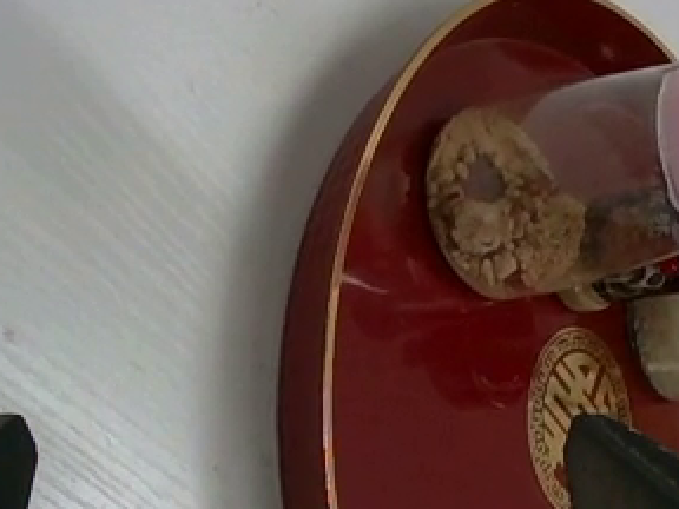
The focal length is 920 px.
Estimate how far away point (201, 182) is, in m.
0.228
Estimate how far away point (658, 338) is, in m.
0.350
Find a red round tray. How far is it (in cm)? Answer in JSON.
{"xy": [427, 397], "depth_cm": 27.4}
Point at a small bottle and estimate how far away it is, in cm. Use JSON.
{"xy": [574, 184], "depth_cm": 25.4}
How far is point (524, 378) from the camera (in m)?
0.309
